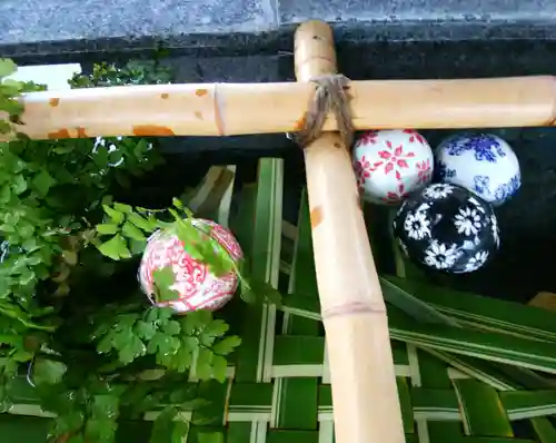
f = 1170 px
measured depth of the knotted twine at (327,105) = 0.891 metres
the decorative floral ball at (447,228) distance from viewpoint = 0.901 metres
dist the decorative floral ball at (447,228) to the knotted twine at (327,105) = 0.132 metres
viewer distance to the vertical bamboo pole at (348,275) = 0.818 metres
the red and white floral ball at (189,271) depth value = 0.865 metres
